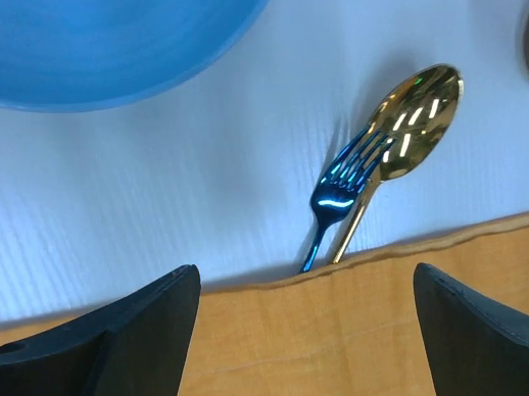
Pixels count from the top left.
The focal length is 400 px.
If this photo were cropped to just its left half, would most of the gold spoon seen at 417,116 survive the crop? no
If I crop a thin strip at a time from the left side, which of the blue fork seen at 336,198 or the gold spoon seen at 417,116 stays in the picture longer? the gold spoon
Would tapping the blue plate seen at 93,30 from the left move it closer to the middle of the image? yes
